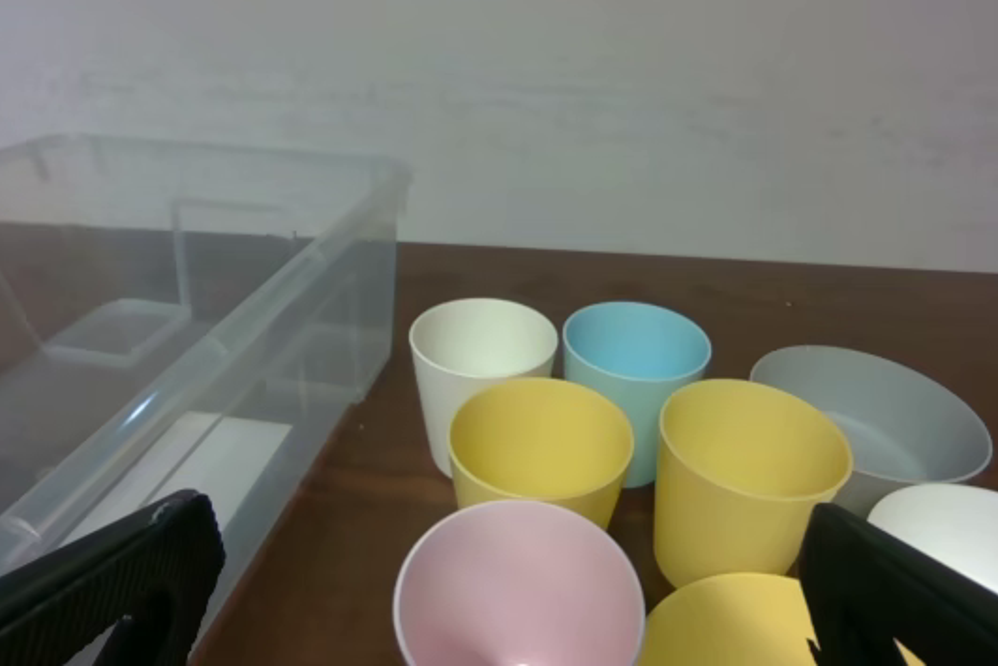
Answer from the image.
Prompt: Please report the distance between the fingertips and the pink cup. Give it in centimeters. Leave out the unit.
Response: 15.0

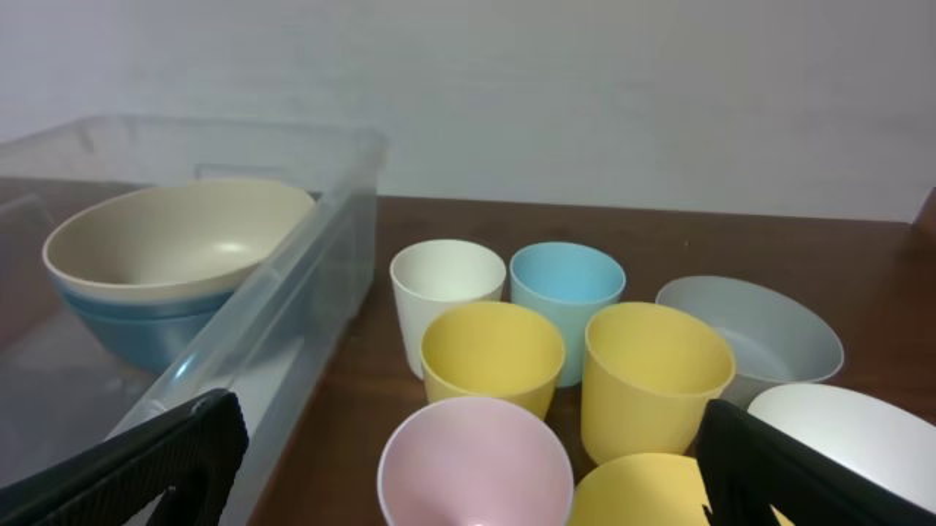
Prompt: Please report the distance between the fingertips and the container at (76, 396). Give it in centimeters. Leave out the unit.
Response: 34.5

